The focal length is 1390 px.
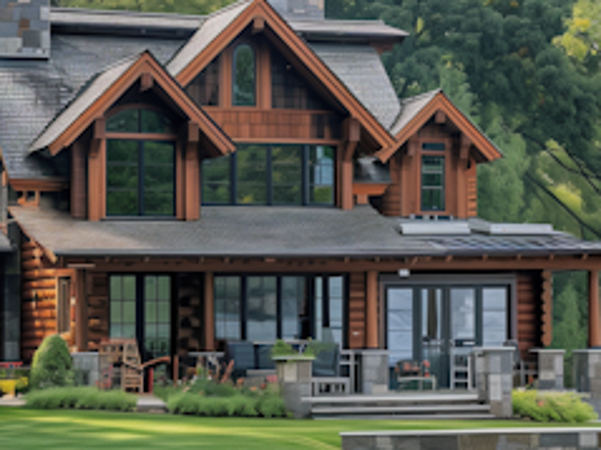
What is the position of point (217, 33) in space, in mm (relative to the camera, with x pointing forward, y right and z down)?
(29793, -1767, -4079)

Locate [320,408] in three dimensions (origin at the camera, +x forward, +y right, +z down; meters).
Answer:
(24.68, 0.36, 3.27)

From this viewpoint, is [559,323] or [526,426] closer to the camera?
[526,426]

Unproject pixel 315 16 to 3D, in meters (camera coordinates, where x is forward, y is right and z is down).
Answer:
(35.98, 0.40, -5.39)

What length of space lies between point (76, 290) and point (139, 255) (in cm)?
151

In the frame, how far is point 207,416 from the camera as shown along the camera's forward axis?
2350cm

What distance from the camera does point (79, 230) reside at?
2812 cm

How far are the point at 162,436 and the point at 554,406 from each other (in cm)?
722

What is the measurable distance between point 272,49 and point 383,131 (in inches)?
121

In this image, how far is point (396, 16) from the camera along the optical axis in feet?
157

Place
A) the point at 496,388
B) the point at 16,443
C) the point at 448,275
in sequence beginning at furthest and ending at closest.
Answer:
the point at 448,275 > the point at 496,388 > the point at 16,443

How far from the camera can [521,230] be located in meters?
30.0

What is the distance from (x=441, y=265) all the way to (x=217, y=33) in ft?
22.9

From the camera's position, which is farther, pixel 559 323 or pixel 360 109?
pixel 559 323

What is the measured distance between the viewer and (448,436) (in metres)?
20.2

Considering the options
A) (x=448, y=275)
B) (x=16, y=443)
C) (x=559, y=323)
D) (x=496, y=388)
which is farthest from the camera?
(x=559, y=323)

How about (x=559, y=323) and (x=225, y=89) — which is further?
(x=559, y=323)

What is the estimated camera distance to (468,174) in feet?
107

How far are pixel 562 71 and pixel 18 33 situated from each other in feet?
72.8

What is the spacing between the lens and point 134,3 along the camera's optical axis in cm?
4618

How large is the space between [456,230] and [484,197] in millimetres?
16823

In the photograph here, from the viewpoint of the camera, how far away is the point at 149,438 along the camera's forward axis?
19.8 metres

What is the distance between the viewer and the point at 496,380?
80.6 ft
